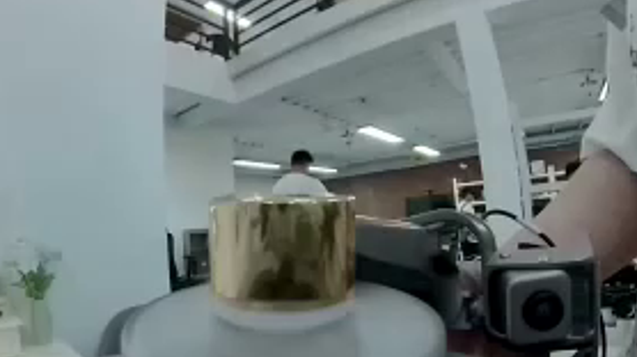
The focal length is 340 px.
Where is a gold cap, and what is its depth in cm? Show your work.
Position in the image: (278, 250)
Opposite edges: (282, 197), (282, 310)
Span in pixels = 310 - 197 = 113 px
True span ~ 2.7 cm
Depth = focal length * true span / span in pixels = 340 * 2.7 / 113 = 8.1 cm
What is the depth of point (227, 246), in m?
0.086
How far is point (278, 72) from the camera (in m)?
3.548
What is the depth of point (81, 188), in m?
1.006
